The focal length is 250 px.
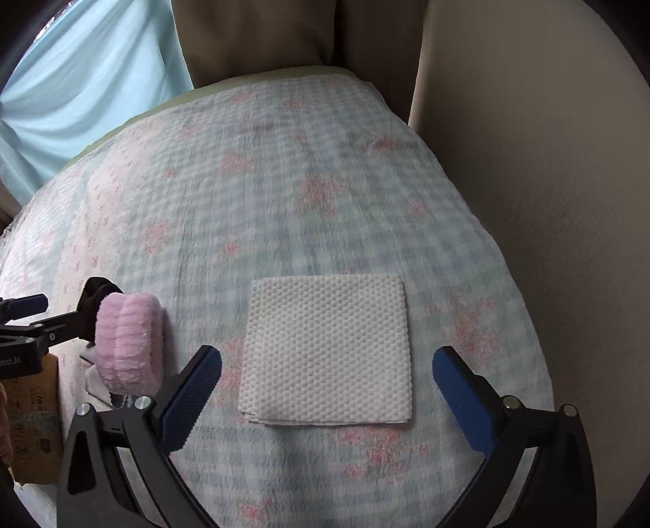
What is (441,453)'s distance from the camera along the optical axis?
0.12 m

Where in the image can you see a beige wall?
(549, 163)

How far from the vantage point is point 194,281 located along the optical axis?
182 millimetres

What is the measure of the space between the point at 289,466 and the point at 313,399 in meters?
0.05

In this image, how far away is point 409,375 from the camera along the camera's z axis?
0.454ft

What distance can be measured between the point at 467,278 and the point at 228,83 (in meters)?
0.57

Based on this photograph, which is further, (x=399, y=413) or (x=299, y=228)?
(x=299, y=228)

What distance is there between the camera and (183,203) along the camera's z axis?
22.3 centimetres

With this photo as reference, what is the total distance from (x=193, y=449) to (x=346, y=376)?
4.83 inches

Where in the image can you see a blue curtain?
(81, 81)

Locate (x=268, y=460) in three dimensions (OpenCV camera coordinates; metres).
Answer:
(-0.036, 0.115, 0.123)

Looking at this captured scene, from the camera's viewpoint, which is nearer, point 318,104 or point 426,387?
point 426,387

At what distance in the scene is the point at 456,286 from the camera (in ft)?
0.53

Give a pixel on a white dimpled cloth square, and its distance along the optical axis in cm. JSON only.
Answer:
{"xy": [327, 351], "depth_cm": 15.1}

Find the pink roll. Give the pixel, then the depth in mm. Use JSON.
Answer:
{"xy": [130, 345], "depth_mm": 124}

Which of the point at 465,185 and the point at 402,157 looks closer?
the point at 402,157

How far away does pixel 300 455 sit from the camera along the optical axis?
125 mm

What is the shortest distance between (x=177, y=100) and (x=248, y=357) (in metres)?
0.57

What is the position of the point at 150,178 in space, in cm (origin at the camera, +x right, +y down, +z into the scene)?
(-23.3, -13.3, 25.2)

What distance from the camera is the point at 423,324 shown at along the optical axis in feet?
0.51

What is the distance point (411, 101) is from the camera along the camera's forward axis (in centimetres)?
48.7
